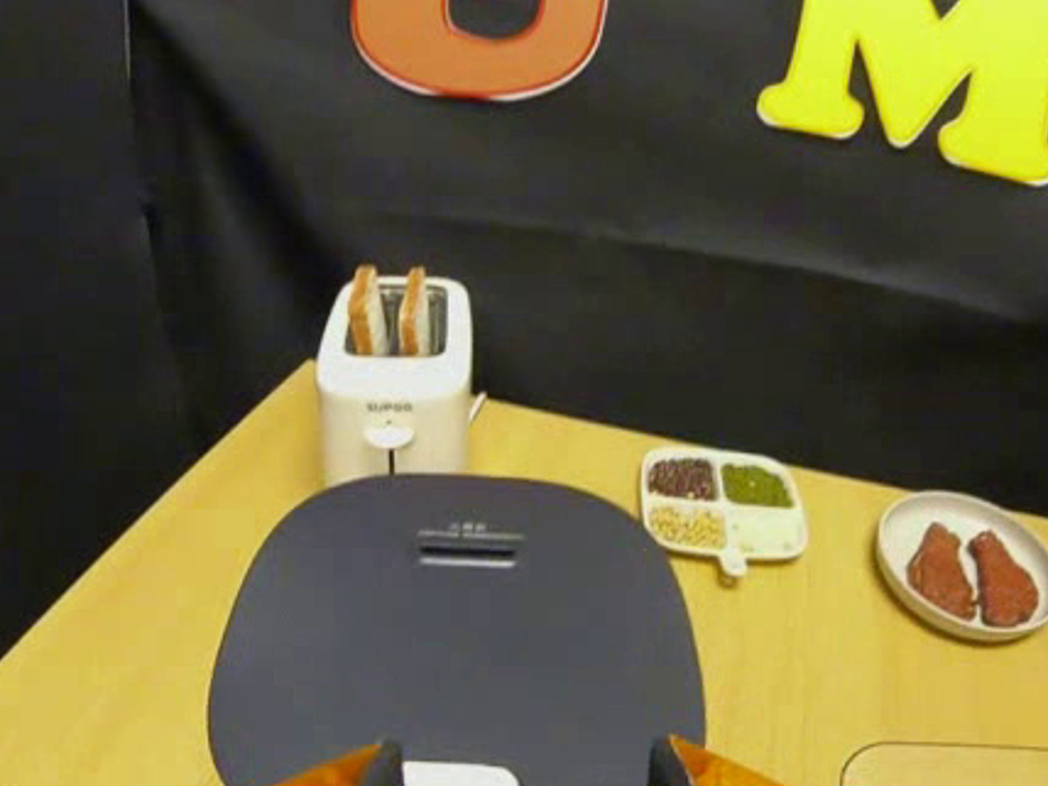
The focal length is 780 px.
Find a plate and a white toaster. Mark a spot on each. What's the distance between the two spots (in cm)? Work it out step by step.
Plate: pixel (931, 505), depth: about 70.4 cm
White toaster: pixel (388, 395), depth: about 55.4 cm
Gap across the image: about 50.2 cm
Depth gap = 70.4 - 55.4 = 15.0 cm
Distance = sqrt(gap across the image^2 + depth gap^2) = sqrt(50.2^2 + 15.0^2) = 52.4 cm
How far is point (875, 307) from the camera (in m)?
0.785
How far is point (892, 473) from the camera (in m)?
0.879
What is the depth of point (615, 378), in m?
0.877
